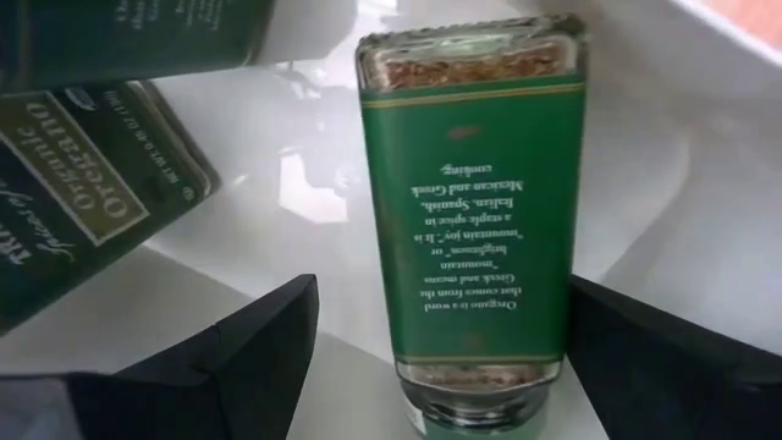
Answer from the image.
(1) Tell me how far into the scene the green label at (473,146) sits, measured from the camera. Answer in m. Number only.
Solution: 0.068
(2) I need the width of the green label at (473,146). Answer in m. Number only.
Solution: 0.037
